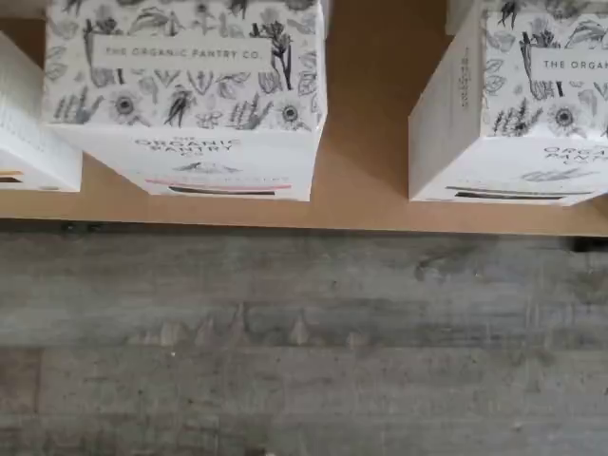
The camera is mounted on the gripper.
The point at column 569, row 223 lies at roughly 17.0 in from the camera.
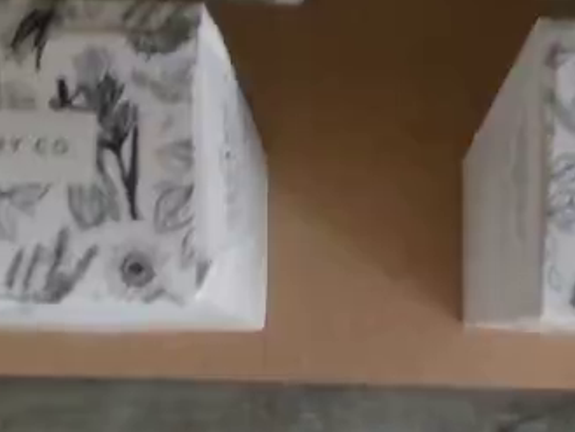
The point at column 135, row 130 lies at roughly 8.5 in from the camera.
